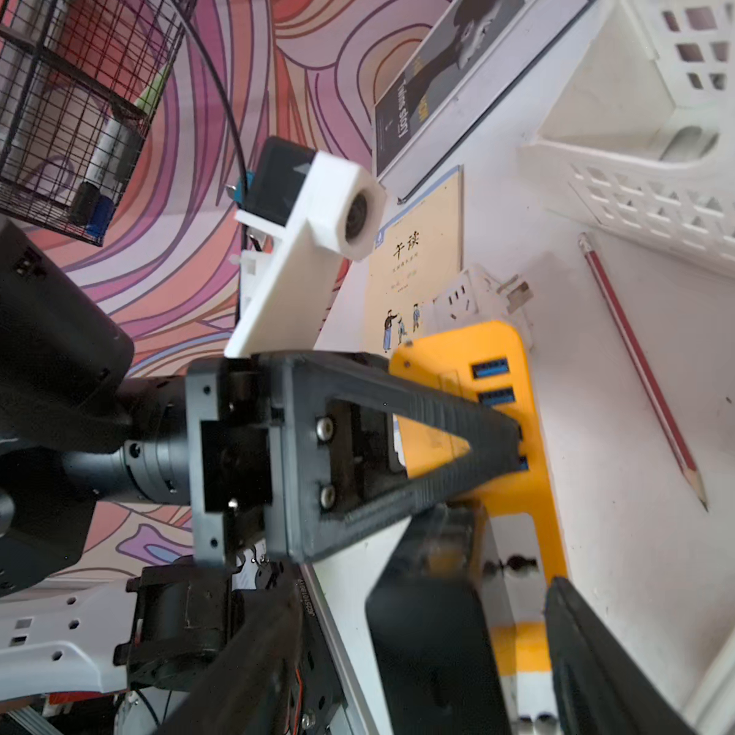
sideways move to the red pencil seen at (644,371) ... 12.7 centimetres to the right
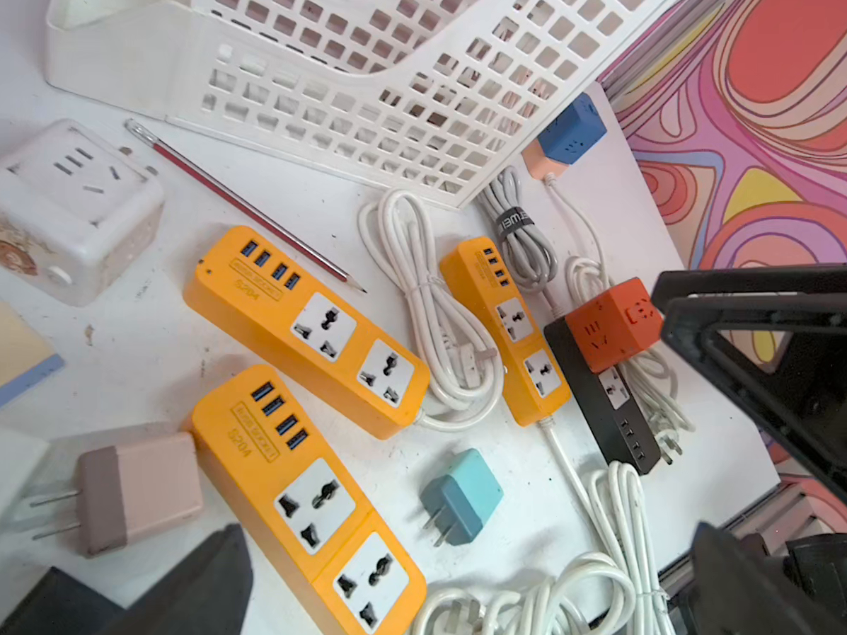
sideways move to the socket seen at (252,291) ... 12.7 centimetres to the left
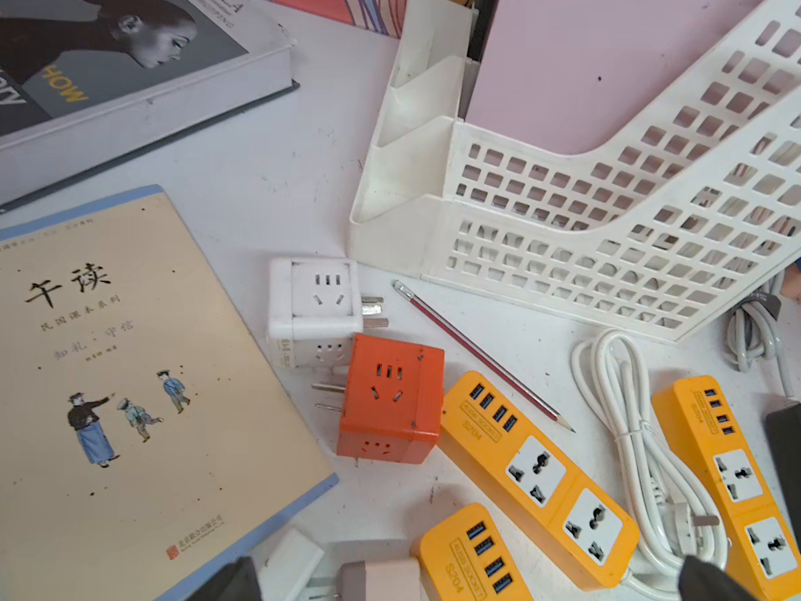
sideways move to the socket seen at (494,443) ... 2.1 centimetres to the right
